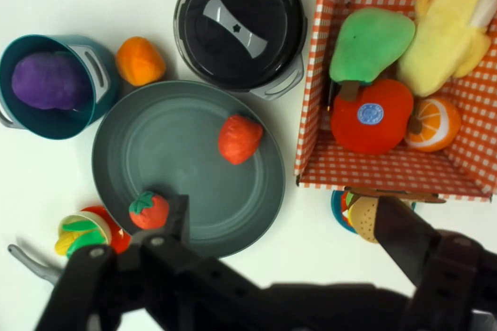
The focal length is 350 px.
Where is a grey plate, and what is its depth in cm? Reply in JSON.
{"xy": [157, 156], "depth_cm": 46.8}
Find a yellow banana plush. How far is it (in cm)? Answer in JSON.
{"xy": [448, 49], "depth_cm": 31.2}
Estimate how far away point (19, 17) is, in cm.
43.4
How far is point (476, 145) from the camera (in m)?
0.333
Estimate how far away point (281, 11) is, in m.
0.305
